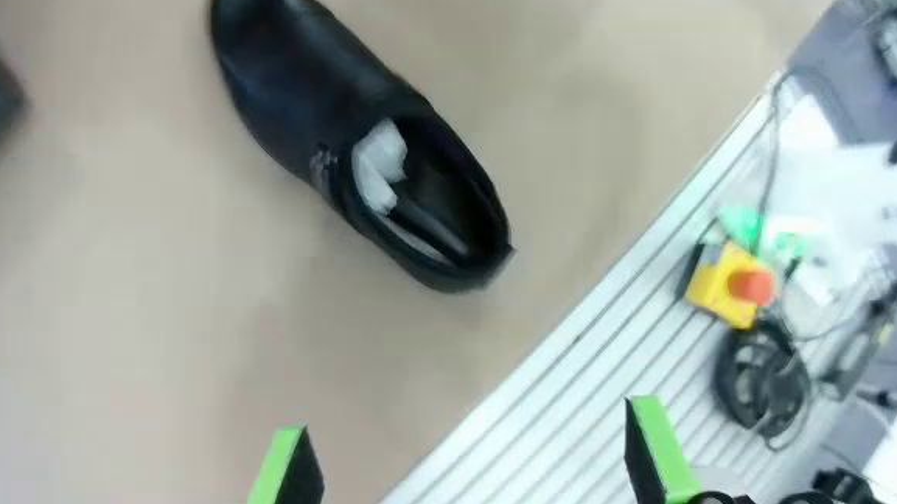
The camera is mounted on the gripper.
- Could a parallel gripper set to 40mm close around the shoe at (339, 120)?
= Nope
